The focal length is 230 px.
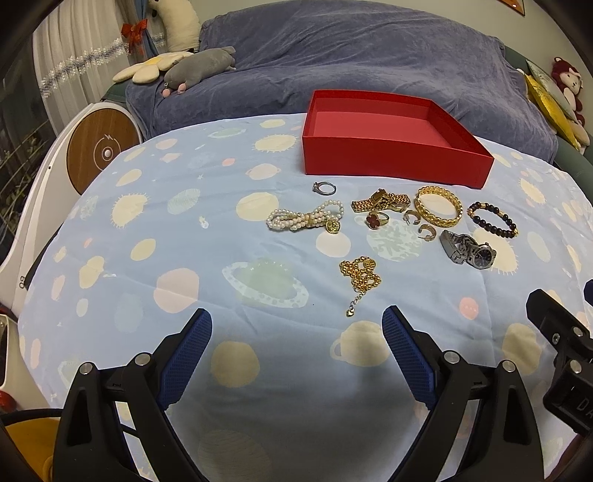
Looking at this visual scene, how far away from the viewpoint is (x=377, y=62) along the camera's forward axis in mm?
802

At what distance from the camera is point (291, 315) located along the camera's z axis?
155 millimetres

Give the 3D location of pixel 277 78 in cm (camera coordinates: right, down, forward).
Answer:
(-8.1, -68.8, 73.9)

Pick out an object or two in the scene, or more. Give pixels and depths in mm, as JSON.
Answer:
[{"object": "worktop cloth", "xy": [259, 408], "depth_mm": 116}]

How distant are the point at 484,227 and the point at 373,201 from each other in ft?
0.437

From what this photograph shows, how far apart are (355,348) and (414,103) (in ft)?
1.486

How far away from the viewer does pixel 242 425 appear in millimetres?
108

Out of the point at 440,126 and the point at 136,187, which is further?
the point at 440,126

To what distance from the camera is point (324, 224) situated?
0.204 meters

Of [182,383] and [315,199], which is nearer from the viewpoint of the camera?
[182,383]

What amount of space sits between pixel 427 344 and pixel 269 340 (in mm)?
101

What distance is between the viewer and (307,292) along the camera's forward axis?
0.166 metres

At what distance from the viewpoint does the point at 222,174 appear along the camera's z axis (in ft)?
0.910

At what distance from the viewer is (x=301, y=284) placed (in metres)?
0.170

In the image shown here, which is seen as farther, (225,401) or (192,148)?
(192,148)

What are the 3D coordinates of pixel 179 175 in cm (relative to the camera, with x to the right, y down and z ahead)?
(-17.5, -10.9, 29.5)

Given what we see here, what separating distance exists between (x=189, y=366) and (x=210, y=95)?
1049mm

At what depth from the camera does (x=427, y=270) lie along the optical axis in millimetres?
166
